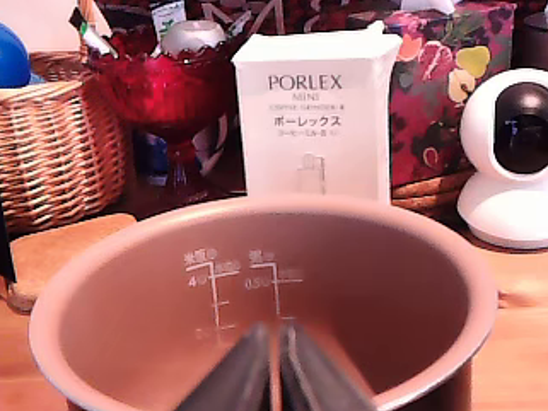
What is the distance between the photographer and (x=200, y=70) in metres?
0.499

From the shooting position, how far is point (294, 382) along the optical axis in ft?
0.358

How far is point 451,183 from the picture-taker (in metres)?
0.518

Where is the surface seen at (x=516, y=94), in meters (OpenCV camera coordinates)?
(0.141, -0.065, 0.456)

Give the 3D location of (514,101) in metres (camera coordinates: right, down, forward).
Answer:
(0.140, -0.061, 0.456)

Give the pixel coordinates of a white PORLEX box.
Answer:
(313,111)

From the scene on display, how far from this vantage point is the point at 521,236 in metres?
0.464

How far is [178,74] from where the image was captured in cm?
49.5

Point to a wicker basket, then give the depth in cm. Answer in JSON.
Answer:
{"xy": [40, 145], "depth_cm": 48.9}

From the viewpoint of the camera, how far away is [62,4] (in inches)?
26.79

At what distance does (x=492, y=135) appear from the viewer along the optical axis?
1.496 ft

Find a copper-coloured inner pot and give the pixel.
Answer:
(262,307)

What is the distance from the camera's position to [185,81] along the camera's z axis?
498 millimetres
